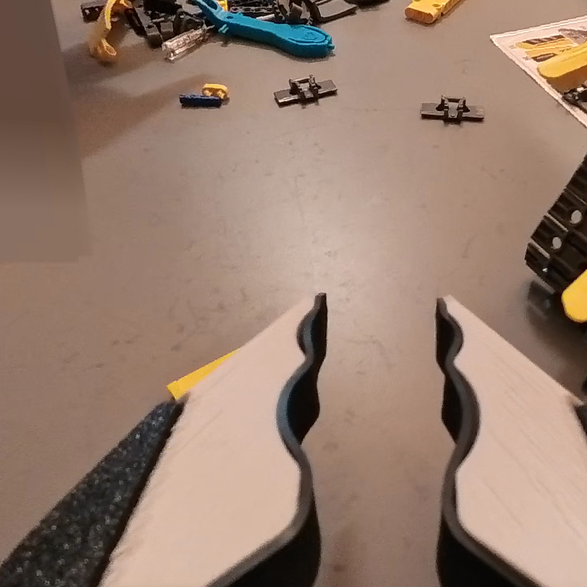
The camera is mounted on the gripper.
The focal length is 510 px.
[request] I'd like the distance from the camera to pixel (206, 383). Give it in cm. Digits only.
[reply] 10.3
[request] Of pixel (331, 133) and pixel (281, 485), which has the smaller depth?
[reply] pixel (281, 485)
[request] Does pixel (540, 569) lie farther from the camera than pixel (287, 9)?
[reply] no
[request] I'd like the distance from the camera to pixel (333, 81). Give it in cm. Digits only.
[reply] 34.6
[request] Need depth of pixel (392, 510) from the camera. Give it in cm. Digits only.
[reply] 16.7
